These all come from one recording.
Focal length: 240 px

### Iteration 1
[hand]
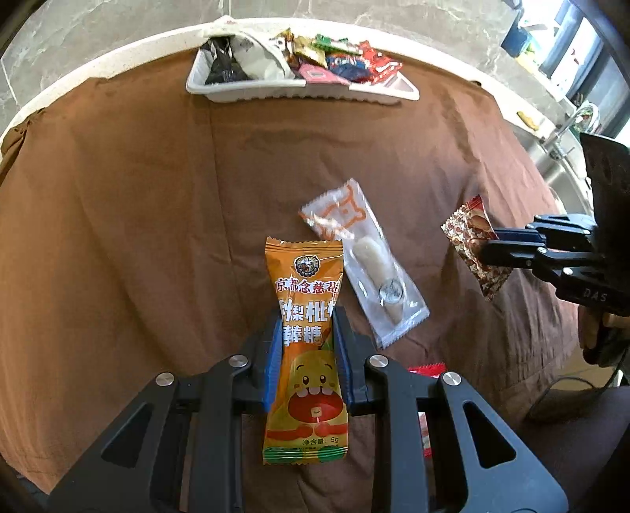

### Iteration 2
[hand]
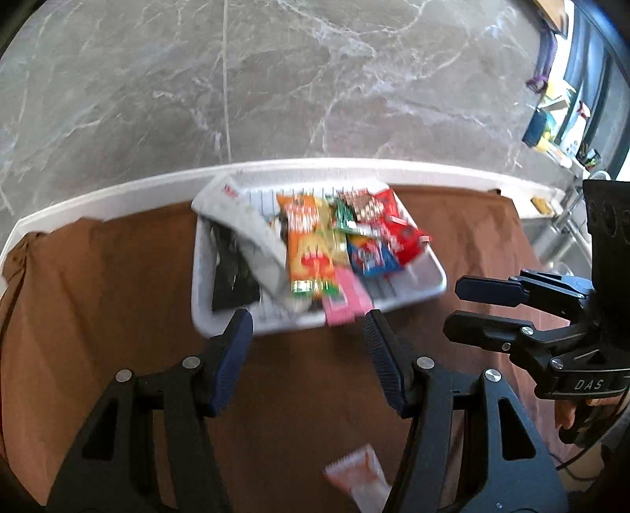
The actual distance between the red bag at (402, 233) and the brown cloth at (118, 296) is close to 342 millimetres.
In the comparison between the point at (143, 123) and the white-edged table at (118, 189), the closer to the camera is the point at (143, 123).
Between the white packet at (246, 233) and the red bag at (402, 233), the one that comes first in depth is the white packet.
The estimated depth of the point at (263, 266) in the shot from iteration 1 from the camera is 151 millimetres.
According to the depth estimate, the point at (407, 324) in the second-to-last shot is 147 millimetres from the camera.
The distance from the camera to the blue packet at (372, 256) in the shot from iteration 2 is 248 millimetres.
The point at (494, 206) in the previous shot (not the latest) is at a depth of 215 millimetres.
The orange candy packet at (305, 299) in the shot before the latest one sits 122 millimetres from the camera.
